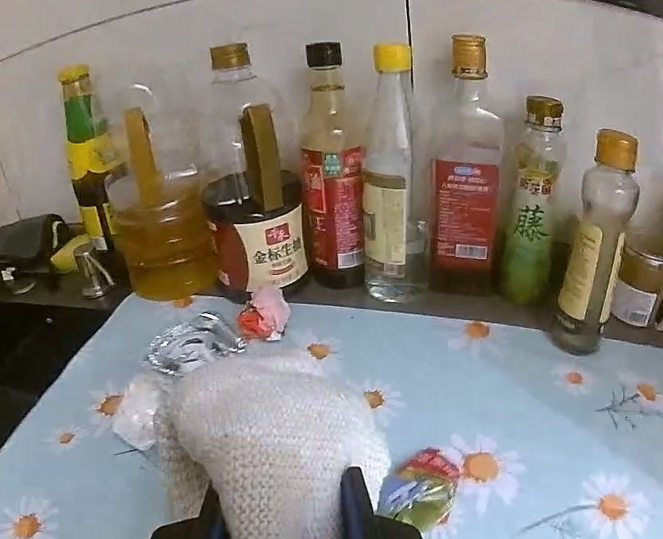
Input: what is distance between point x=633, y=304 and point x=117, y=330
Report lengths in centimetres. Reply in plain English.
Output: Measured in 3D, the distance from point x=633, y=304 to point x=117, y=330 is 53.8 centimetres.
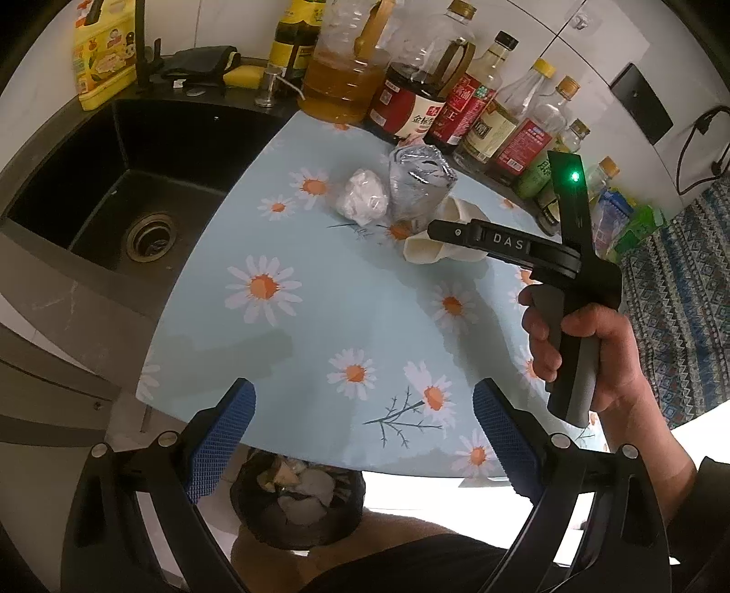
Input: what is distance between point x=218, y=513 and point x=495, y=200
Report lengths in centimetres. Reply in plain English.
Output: Measured in 3D, the distance from point x=218, y=513 to point x=495, y=200 is 119.0 centimetres.
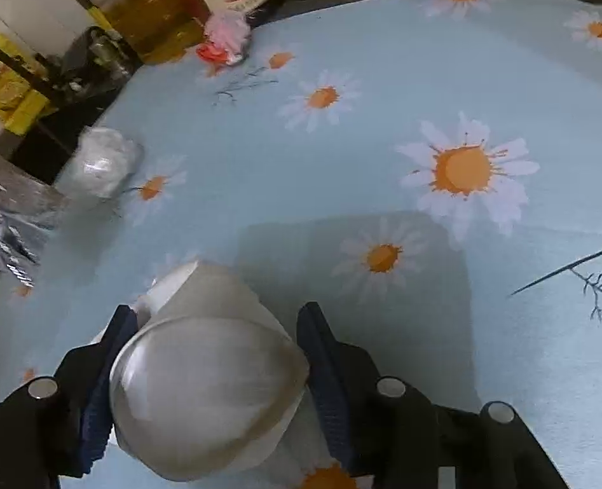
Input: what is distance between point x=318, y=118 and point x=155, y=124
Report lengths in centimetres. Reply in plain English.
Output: Measured in 3D, the distance from point x=318, y=118 to point x=155, y=124 is 17.2 centimetres.
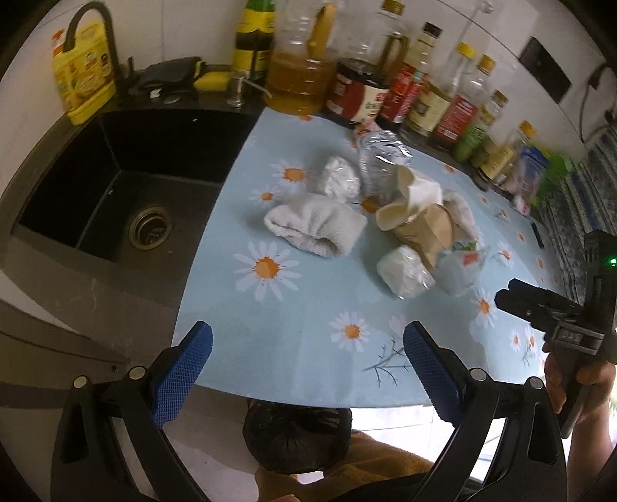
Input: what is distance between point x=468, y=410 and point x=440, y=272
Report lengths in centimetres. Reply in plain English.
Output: Measured in 3D, the distance from point x=468, y=410 to point x=440, y=272 is 25.2 centimetres.
